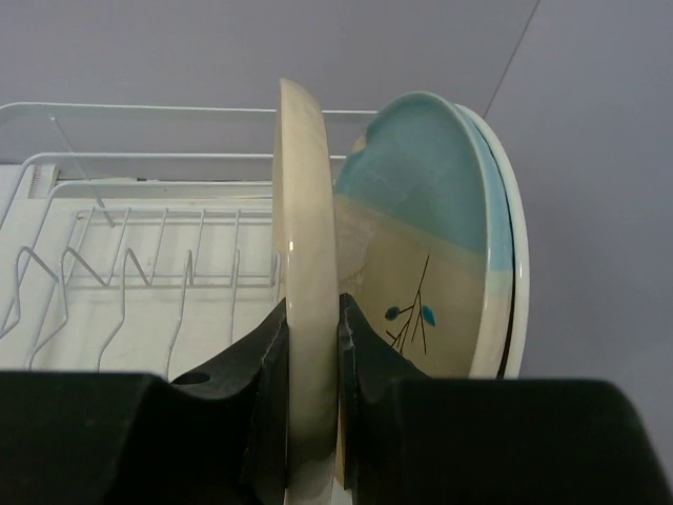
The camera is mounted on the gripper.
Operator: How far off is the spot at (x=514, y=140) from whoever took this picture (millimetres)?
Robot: roughly 328 millimetres
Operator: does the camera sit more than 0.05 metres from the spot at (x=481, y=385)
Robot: no
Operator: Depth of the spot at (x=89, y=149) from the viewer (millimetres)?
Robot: roughly 387 millimetres
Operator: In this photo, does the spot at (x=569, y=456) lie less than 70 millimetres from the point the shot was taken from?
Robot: yes
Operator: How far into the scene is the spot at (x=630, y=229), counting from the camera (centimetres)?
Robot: roughly 21.7 centimetres
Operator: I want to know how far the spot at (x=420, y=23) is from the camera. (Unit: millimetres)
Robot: roughly 298 millimetres
